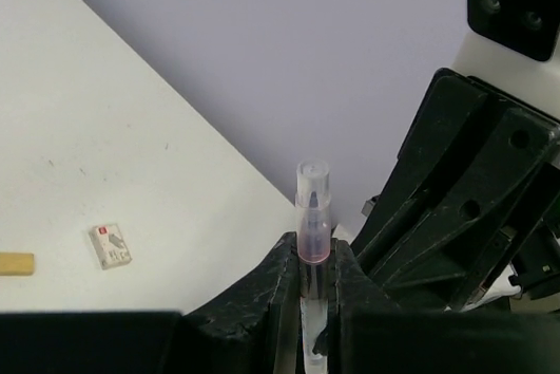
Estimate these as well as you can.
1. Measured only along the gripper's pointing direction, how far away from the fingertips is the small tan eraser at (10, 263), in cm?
~13.8 cm
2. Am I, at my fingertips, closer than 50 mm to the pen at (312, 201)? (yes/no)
yes
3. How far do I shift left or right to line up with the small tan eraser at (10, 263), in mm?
336 mm to the left
